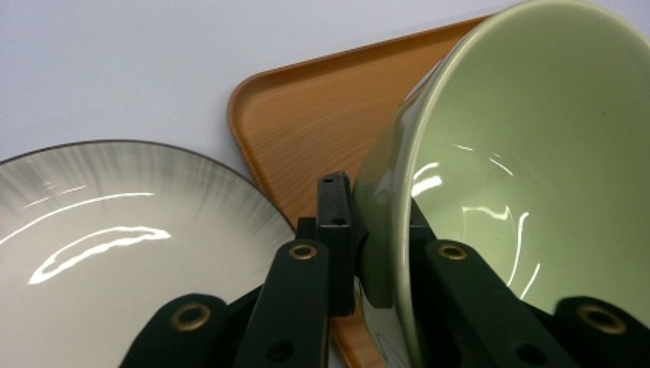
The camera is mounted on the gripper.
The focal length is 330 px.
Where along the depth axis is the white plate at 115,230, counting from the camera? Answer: 16.6 cm
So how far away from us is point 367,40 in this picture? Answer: 26.9 cm
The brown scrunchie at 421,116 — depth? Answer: not visible
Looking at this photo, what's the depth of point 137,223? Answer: 16.9 cm
